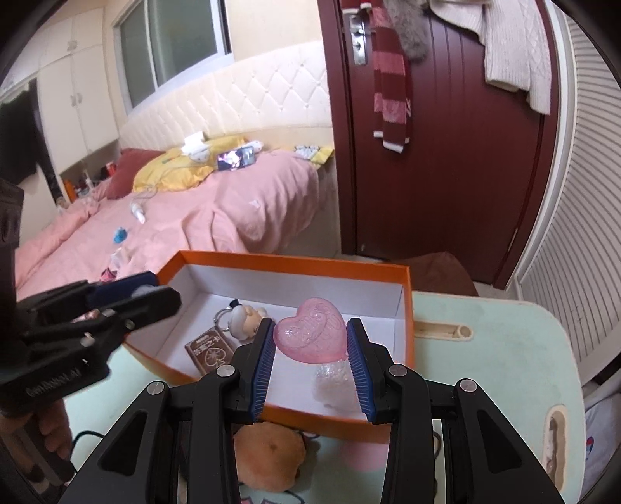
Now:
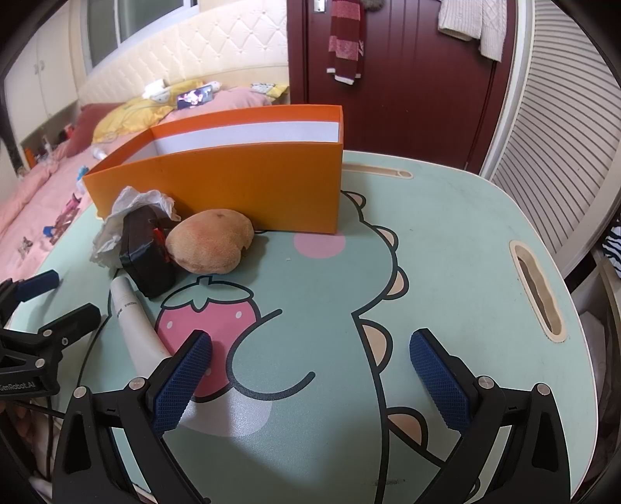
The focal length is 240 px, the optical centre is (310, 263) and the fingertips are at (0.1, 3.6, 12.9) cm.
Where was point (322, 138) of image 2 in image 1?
[386, 310]
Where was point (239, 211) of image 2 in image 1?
[291, 428]
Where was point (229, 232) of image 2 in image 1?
[283, 470]
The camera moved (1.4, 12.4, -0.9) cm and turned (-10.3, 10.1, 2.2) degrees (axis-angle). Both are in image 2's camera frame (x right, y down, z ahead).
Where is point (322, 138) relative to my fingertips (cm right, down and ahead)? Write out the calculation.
In image 1: (386, 310)
Lens distortion: too large to triangulate
Depth by eye: about 22.5 cm
Right of the camera: about 1.3 cm
Down from the camera: about -13.0 cm
From the fingertips = (right, down, depth) - fingertips = (1.3, -13.0, 22.5) - (0.1, 3.6, 12.9) = (1.2, -16.6, 9.6) cm
Would the fingertips close on that exact spot? no
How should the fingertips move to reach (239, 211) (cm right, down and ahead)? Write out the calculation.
In image 1: (291, 428)
Lens distortion: too large to triangulate
Depth by eye: about 15.9 cm
Right of the camera: about -4.9 cm
Down from the camera: about -3.6 cm
From the fingertips = (right, down, depth) - fingertips = (-4.9, -3.6, 15.9) - (0.1, 3.6, 12.9) = (-5.0, -7.2, 3.0) cm
Would the fingertips close on that exact spot? no
